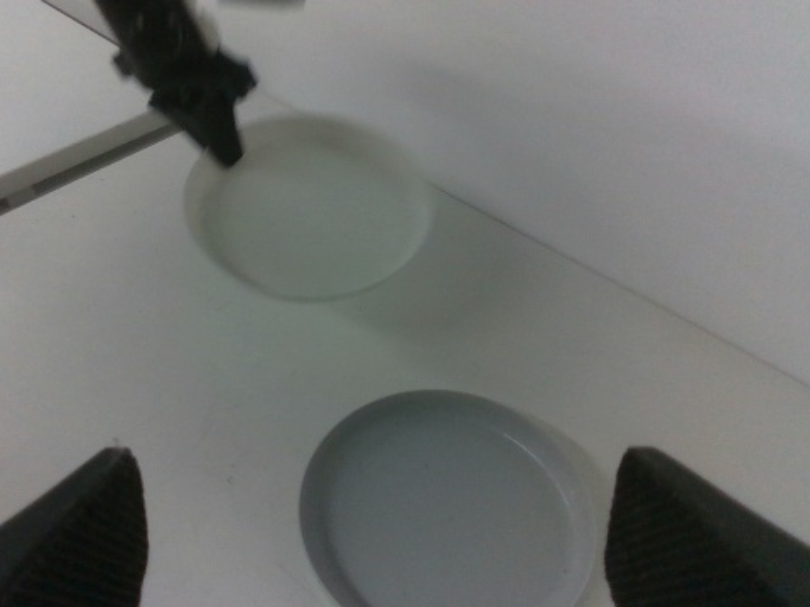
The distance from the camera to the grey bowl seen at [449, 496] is 507 mm.
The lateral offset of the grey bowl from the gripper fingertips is 65 mm to the right.
